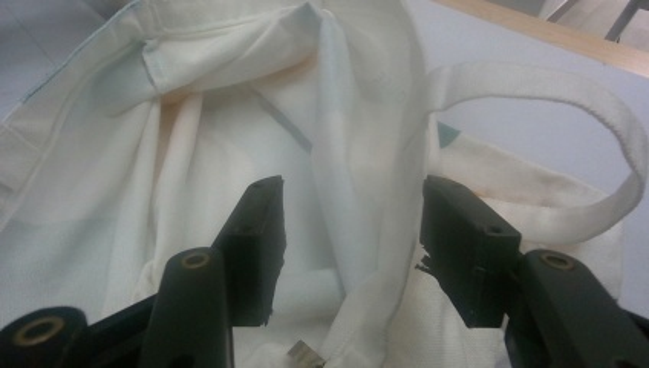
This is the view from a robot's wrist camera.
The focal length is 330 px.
Query: Does point [524, 304] appear closer to the camera than point [268, 23] in this picture? True or false?
Result: true
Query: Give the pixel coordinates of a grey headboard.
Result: This photo doesn't show any grey headboard.
Query: Any crumpled white tote bag in view? True or false?
Result: true
